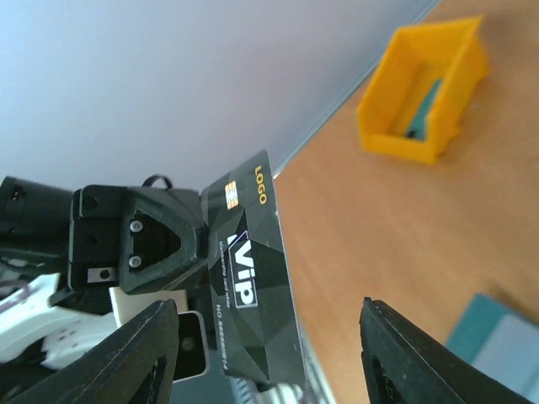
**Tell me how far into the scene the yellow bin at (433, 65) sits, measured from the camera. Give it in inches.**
20.0 inches

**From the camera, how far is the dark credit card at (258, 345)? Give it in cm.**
12.6 centimeters

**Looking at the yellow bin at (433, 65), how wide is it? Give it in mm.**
132 millimeters

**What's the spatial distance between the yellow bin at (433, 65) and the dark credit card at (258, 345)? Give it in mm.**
531 millimeters

